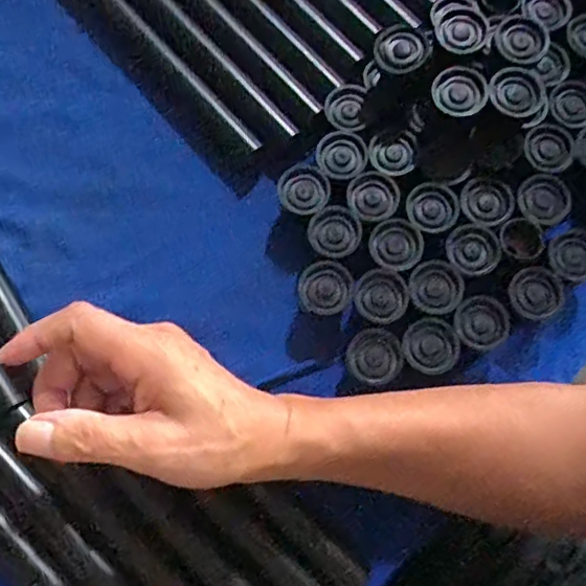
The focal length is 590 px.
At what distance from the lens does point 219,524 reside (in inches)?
14.16

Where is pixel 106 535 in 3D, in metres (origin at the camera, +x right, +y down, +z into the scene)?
(-0.113, 0.147, 0.356)

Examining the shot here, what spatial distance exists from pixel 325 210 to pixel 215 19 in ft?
0.570

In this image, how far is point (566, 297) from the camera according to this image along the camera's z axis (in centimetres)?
37.6

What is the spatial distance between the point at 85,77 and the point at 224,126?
4.71 inches

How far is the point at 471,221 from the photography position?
0.385m

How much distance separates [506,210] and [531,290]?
54 millimetres

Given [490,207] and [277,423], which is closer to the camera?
[277,423]

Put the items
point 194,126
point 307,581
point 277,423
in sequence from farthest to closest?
1. point 194,126
2. point 307,581
3. point 277,423

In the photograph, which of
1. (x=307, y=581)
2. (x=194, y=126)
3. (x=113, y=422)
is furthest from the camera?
(x=194, y=126)

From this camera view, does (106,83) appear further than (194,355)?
Yes

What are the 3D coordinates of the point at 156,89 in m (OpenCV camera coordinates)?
(-0.101, -0.151, 0.434)

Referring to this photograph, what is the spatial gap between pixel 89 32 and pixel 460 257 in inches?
12.79

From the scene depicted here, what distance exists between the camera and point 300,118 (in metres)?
0.411

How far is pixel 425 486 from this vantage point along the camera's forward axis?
340 mm

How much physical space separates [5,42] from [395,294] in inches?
13.87

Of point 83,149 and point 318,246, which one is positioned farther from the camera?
point 83,149

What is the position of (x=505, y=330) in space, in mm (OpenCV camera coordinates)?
(134, 23, 369)

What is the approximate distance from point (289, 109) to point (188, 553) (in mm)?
299

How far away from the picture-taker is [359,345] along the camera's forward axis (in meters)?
0.370

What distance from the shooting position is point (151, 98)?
43.8 centimetres

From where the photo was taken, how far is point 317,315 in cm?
37.9

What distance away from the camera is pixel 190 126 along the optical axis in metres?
0.430
